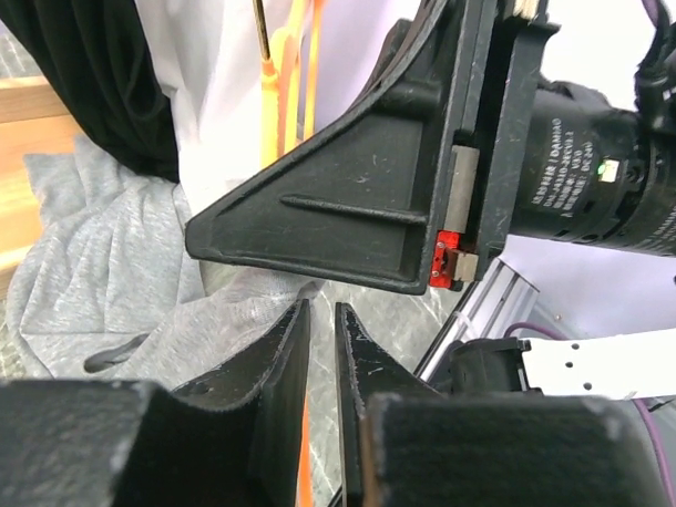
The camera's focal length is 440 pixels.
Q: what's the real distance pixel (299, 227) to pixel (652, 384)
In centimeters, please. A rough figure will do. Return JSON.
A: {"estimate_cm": 36}
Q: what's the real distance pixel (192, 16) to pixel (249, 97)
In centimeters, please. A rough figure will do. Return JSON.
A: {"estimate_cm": 7}
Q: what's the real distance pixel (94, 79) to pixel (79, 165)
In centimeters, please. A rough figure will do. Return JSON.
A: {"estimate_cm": 15}
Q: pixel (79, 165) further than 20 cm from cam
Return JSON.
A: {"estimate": true}
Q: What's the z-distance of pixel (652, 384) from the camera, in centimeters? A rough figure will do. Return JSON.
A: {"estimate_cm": 35}
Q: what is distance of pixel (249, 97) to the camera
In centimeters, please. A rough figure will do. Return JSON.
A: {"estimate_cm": 38}
